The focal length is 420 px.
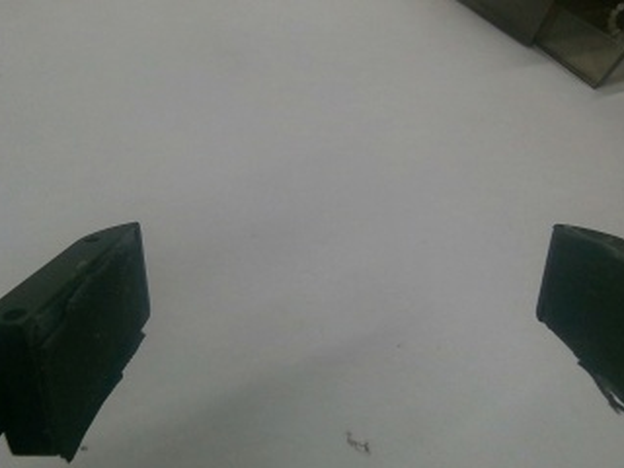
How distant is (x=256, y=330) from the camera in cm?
14.5

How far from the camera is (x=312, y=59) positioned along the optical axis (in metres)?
0.281

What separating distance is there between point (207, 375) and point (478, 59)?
11.94 inches

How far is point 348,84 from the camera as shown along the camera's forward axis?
0.266m

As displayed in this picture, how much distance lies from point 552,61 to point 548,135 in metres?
0.118

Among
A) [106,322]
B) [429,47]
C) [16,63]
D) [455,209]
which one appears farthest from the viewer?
[429,47]

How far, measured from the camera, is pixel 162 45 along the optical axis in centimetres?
26.3

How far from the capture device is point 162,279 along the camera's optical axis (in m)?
0.152

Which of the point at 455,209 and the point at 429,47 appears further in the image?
the point at 429,47

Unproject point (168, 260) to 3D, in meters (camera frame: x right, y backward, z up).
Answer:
(-0.054, -0.158, -0.010)

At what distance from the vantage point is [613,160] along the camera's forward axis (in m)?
0.256

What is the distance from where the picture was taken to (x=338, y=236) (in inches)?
7.07

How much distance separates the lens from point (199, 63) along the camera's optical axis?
256 mm

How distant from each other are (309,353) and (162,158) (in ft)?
0.373

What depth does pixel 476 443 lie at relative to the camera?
132 millimetres

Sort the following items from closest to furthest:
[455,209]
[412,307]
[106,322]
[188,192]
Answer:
[106,322] < [412,307] < [188,192] < [455,209]

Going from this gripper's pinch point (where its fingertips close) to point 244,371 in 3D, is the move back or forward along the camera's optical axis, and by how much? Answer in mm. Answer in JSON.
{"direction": "forward", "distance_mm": 23}

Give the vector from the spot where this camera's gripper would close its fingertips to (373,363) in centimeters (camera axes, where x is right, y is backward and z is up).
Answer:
(1.4, -3.2, -4.2)

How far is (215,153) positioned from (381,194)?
0.268 feet

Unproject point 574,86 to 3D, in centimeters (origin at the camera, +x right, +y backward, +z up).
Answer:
(19.3, -31.7, 10.9)

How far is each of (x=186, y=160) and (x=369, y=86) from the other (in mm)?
133

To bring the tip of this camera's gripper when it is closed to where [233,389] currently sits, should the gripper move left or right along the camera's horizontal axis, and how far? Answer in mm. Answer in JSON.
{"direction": "left", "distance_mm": 31}

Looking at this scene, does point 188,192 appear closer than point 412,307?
No

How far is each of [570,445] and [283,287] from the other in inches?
4.19

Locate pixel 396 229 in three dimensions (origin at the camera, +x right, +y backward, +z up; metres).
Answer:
(0.037, -0.188, 0.002)

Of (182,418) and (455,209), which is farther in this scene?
(455,209)

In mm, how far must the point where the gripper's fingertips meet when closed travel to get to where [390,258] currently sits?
70
